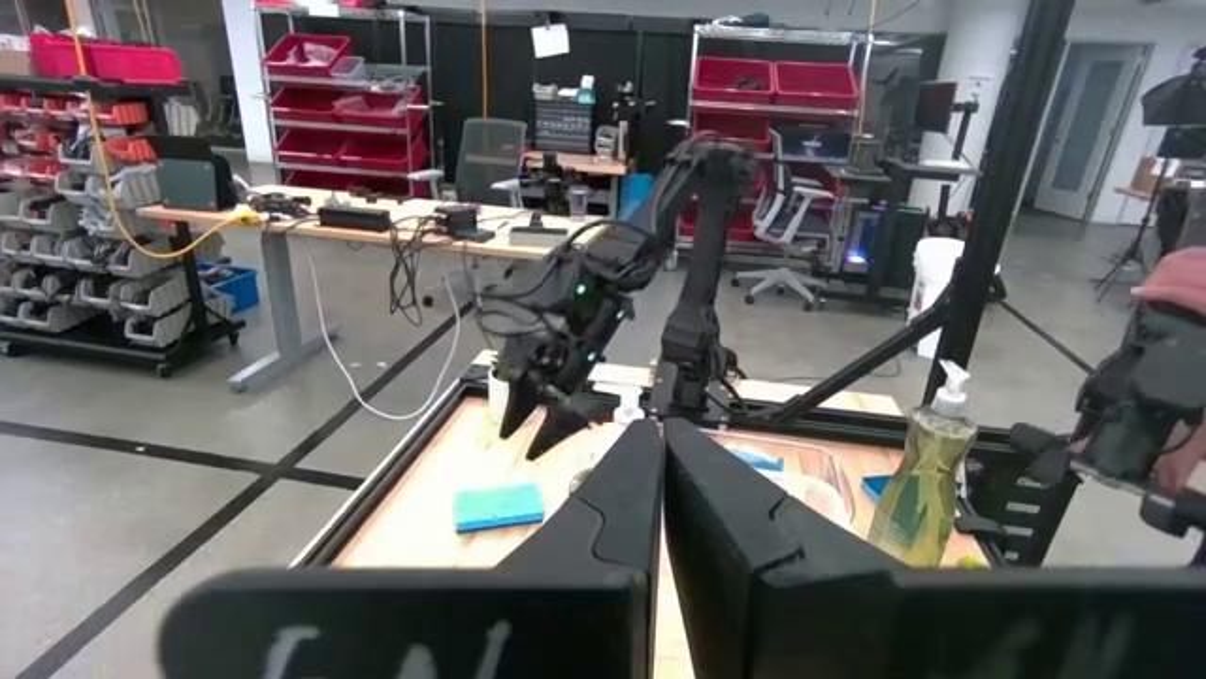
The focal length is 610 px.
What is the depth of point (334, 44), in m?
4.675
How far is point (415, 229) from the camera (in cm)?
222.0
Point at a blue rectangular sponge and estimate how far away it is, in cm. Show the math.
Pixel: (509, 506)
Edge pixels: (454, 512), (542, 501)
Span in pixels = sqrt((542 - 454)^2 + (512 - 501)^2) = 89 px
Real span: about 10.4 cm
Distance = focal length * real span / span in pixels = 610 * 10.4 / 89 = 71.3 cm
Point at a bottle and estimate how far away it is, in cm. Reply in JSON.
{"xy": [914, 512], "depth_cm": 62.8}
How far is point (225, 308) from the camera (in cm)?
305.4
